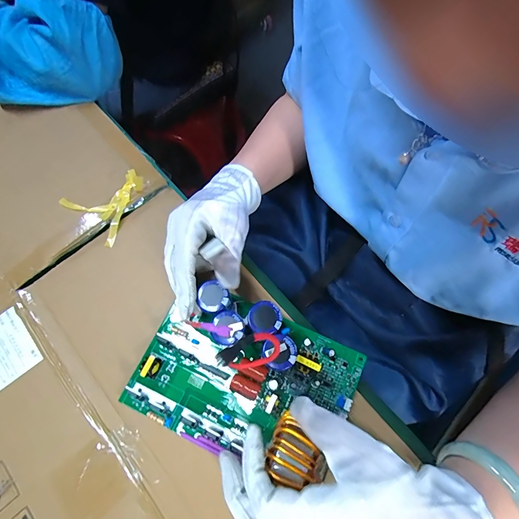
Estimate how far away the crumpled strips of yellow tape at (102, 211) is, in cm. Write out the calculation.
Opposite edges: (59, 202), (143, 179)
Physical size ~ 10.3 cm
Size in the image = sqrt((143 - 59)**2 + (202 - 179)**2) = 87 px
Focal length ~ 320 px
Depth = focal length * physical size / size in the image = 320 * 10.3 / 87 = 37.9 cm
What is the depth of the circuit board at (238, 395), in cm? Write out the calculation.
Opposite edges: (139, 362), (327, 469)
Physical size ~ 18.8 cm
Size in the image = sqrt((327 - 139)**2 + (469 - 362)**2) = 216 px
Depth = focal length * physical size / size in the image = 320 * 18.8 / 216 = 27.9 cm
